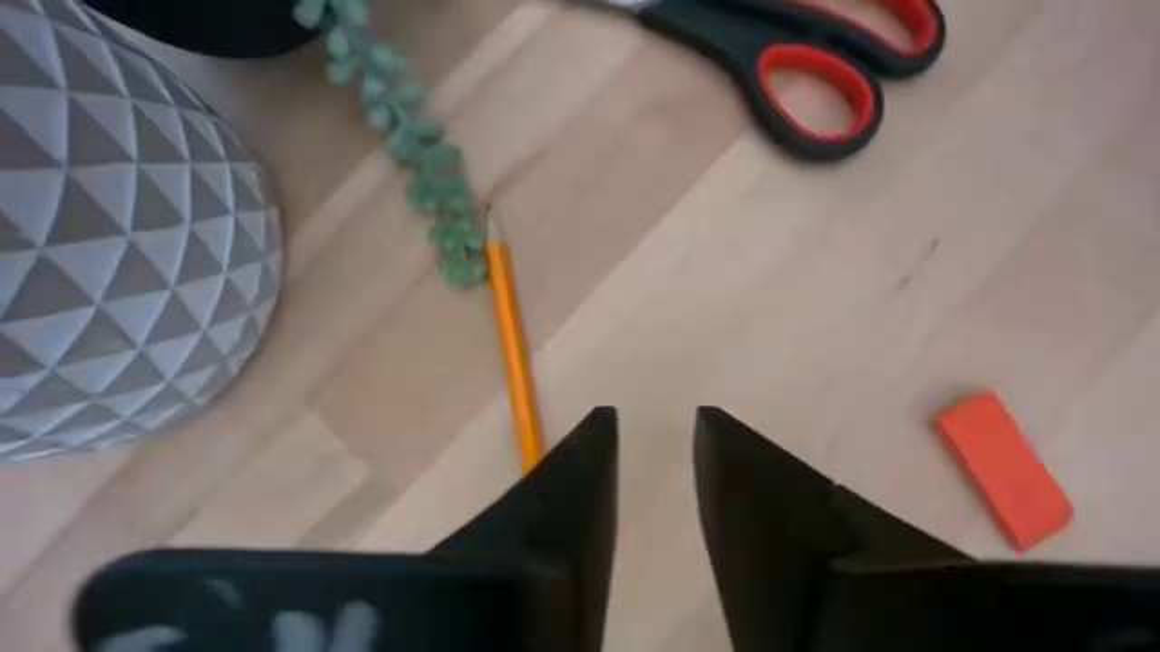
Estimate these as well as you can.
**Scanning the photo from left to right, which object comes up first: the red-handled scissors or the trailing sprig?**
The trailing sprig

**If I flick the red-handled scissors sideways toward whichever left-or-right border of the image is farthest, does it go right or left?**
Left

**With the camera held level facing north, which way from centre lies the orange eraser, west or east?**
East

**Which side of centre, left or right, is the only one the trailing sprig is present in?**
Left

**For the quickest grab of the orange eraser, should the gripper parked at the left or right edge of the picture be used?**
Right

